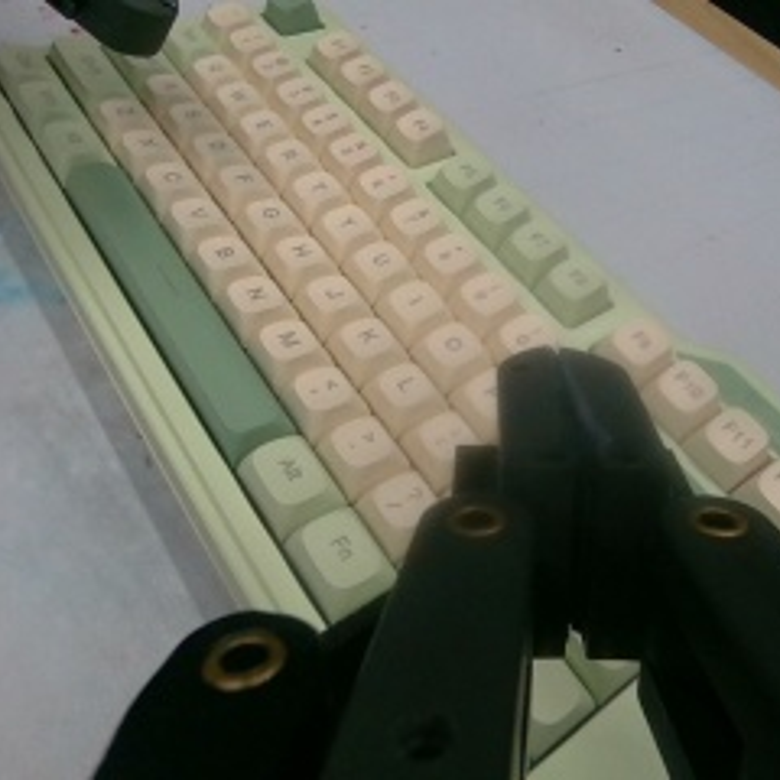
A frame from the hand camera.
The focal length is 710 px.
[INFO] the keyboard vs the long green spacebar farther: keyboard
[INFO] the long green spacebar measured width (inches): 0.6
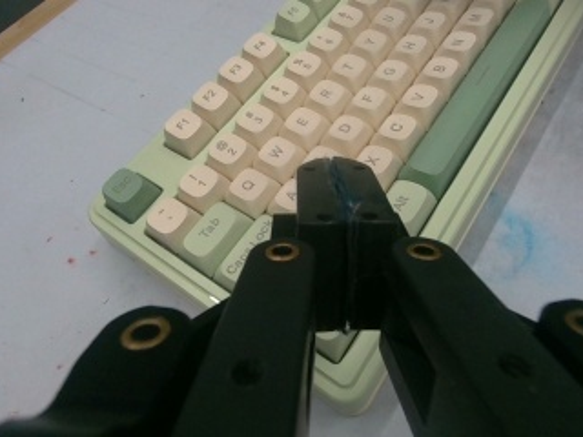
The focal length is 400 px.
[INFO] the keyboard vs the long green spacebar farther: keyboard
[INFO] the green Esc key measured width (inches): 0.8
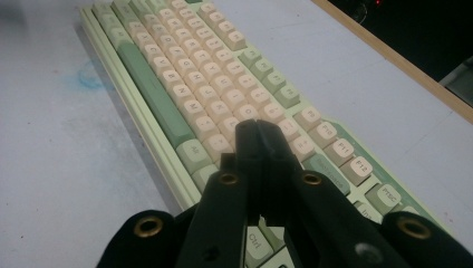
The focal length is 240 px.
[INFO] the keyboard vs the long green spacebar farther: keyboard
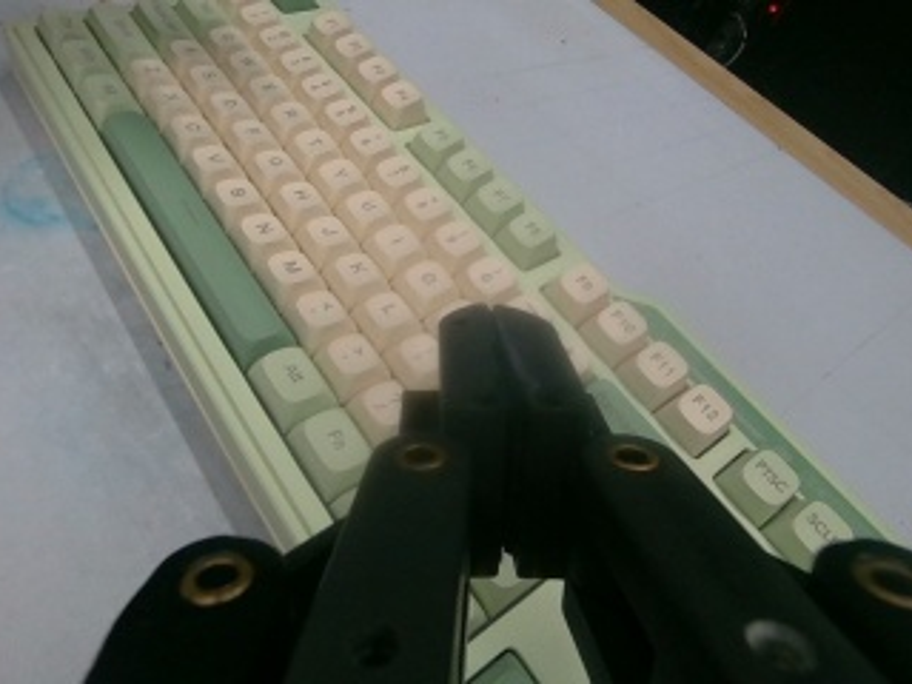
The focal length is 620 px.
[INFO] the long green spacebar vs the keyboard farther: keyboard
